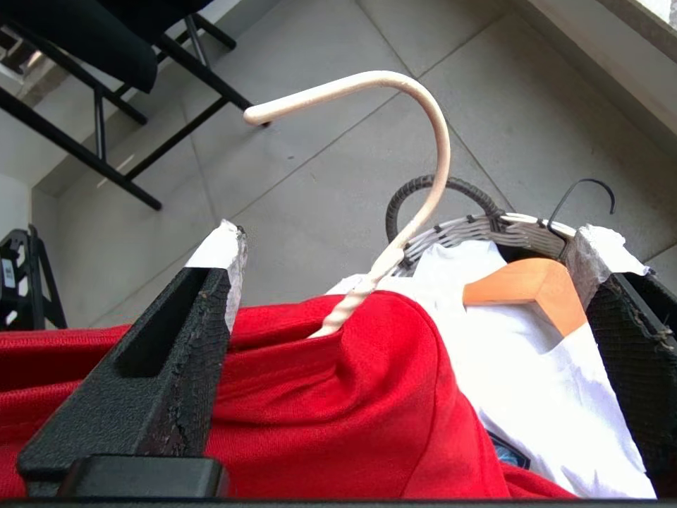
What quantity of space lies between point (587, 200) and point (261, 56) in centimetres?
102.4

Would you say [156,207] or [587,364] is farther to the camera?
[156,207]

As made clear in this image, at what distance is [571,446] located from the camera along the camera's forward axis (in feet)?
1.167

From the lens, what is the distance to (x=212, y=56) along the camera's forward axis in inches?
59.01

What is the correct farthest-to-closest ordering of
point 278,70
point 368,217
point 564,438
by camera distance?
point 278,70 → point 368,217 → point 564,438

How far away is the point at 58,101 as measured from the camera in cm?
143.8

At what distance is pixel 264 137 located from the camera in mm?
1239

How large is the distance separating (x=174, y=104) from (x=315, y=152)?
0.657 metres

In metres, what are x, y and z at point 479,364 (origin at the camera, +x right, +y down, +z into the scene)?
(0.135, 0.105, 0.426)

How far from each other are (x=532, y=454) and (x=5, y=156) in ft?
5.894

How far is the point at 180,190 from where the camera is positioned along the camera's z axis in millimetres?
1350

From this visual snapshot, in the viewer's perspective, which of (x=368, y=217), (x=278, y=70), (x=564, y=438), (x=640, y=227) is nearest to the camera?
(x=564, y=438)

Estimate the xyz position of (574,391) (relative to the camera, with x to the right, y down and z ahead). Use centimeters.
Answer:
(20.3, 11.9, 37.5)

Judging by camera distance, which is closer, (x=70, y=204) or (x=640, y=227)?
(x=640, y=227)

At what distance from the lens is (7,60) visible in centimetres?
134.2

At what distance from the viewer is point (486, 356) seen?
1.413 feet

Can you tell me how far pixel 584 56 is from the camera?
0.763 meters

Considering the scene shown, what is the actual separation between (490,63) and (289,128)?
524mm

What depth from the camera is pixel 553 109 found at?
2.767 feet

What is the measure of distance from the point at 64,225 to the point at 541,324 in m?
1.650

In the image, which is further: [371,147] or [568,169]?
[371,147]

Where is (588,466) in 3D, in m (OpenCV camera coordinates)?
(0.198, 0.168, 0.342)

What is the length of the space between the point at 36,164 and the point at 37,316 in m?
1.326
